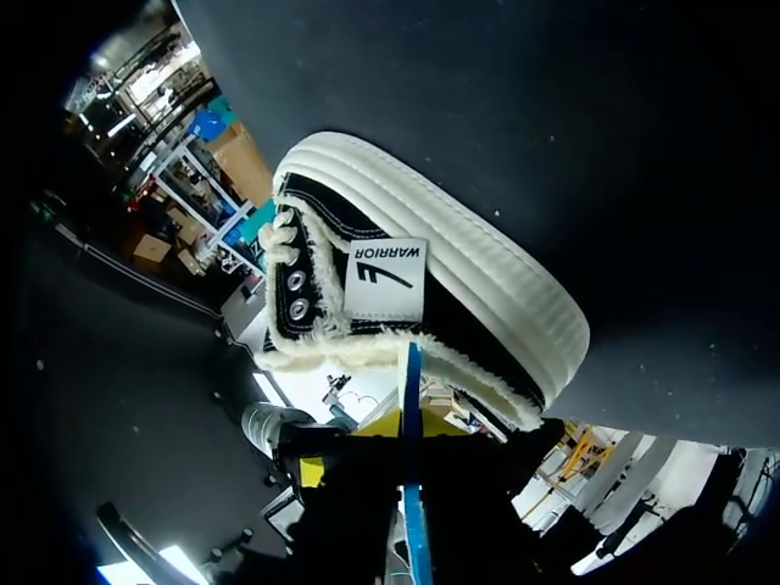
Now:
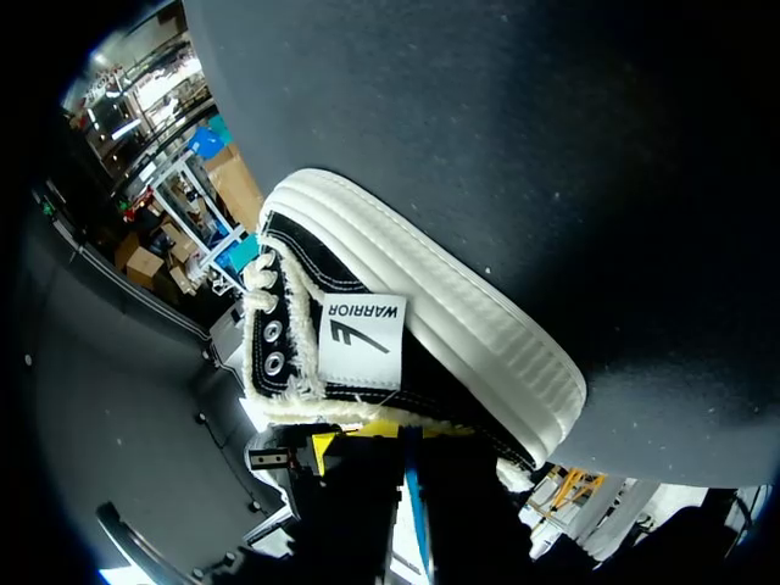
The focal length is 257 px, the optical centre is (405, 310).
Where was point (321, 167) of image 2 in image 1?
[335, 130]
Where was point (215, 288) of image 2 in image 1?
[224, 266]
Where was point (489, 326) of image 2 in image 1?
[501, 267]
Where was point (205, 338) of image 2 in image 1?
[216, 317]
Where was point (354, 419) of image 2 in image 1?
[375, 354]
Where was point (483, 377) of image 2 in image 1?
[497, 313]
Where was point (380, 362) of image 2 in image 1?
[404, 296]
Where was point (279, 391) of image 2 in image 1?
[305, 332]
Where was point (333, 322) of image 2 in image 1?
[359, 264]
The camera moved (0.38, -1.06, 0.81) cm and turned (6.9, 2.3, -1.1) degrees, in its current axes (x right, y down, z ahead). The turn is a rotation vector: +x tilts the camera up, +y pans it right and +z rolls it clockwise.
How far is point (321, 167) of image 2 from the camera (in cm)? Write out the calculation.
Same point in image 1: (335, 130)
Lens distortion: too large to triangulate
Depth ~ 13.5 cm
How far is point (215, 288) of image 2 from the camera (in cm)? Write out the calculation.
Same point in image 1: (224, 266)
Lens distortion: too large to triangulate
Depth ~ 236.3 cm
